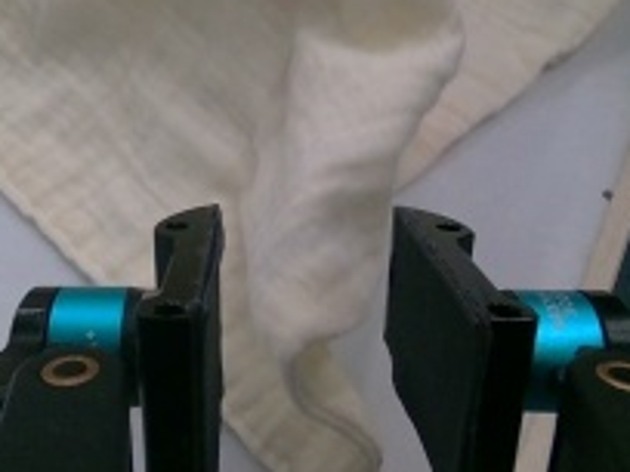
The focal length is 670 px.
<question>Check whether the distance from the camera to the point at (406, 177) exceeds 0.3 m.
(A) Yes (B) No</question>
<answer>B</answer>
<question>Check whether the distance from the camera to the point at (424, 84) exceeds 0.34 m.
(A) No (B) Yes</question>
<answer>A</answer>
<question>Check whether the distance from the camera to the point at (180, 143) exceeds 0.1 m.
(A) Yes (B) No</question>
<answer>A</answer>
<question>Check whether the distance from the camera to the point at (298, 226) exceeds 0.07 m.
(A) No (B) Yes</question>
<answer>B</answer>
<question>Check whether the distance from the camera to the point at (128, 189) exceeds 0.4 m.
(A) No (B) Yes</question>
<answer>A</answer>
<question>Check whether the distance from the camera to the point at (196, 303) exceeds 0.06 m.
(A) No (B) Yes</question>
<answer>B</answer>
